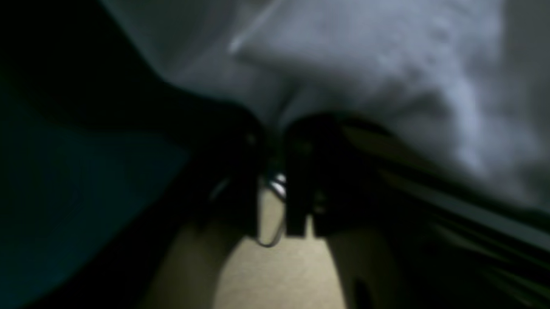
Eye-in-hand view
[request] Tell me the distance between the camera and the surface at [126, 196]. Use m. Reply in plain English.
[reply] Along the camera's viewing axis, the surface at [126, 196] is 0.108m out.
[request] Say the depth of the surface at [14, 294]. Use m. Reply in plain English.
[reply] The z-distance from the camera to the surface at [14, 294] is 0.104m.
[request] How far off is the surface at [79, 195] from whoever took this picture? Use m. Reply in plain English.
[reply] The z-distance from the camera to the surface at [79, 195] is 0.103m.
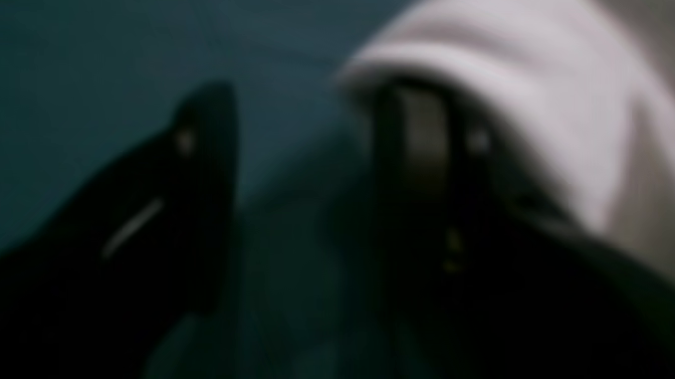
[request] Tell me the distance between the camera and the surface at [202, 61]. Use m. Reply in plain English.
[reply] Along the camera's viewing axis, the surface at [202, 61] is 0.143m out.
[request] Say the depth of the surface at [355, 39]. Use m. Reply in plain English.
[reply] The z-distance from the camera to the surface at [355, 39] is 0.145m.
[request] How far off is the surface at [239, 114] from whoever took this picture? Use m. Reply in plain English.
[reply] The z-distance from the camera to the surface at [239, 114] is 0.145m.
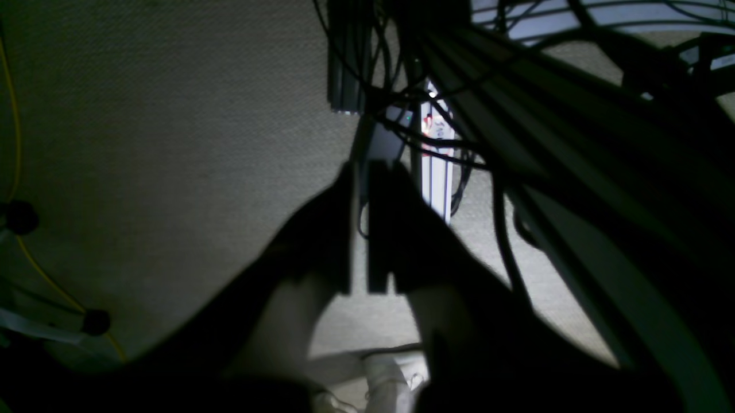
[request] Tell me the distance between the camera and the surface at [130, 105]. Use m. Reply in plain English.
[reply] Along the camera's viewing axis, the surface at [130, 105] is 0.597m out.
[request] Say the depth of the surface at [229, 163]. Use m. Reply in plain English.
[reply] The z-distance from the camera to the surface at [229, 163] is 0.661m.
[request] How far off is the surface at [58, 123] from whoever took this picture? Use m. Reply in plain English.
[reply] The z-distance from the camera to the surface at [58, 123] is 0.620m.
